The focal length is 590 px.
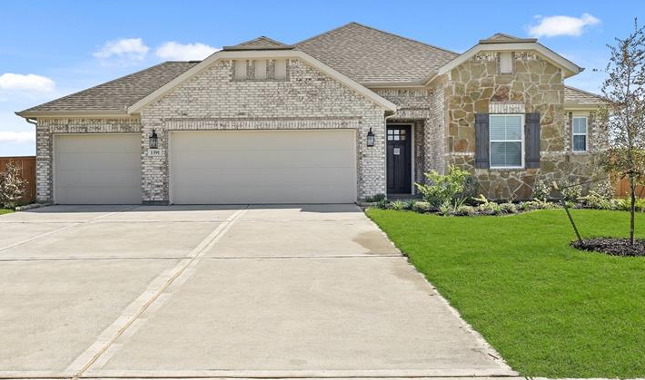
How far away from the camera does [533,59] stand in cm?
1749

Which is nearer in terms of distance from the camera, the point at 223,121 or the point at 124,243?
the point at 124,243

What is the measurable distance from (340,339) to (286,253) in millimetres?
4102

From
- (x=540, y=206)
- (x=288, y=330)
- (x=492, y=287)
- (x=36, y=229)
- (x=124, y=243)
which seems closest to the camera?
(x=288, y=330)

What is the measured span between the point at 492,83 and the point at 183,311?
45.0 ft

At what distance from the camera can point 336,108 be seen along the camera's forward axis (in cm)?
1785

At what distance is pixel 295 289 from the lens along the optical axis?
7.01 metres

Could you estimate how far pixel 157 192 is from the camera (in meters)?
18.1

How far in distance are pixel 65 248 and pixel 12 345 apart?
508cm

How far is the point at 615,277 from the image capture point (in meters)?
7.31

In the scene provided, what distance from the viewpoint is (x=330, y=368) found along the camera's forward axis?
14.9ft

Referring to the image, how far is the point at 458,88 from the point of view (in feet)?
57.3

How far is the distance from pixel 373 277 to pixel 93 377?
13.3ft

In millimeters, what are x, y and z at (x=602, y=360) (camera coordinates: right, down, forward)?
(2153, 1315, 4684)

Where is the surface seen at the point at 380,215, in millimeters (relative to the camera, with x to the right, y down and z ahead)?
(1333, 590, 13873)

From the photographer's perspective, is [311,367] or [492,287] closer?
[311,367]

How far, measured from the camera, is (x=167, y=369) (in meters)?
4.48

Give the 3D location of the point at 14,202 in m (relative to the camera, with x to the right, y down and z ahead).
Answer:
(-9.73, 0.40, 18.17)

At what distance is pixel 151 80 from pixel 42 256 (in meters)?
13.1

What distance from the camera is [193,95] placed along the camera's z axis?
17.9 metres

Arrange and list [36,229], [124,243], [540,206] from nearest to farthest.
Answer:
[124,243], [36,229], [540,206]

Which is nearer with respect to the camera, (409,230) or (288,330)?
(288,330)

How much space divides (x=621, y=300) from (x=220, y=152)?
44.5ft
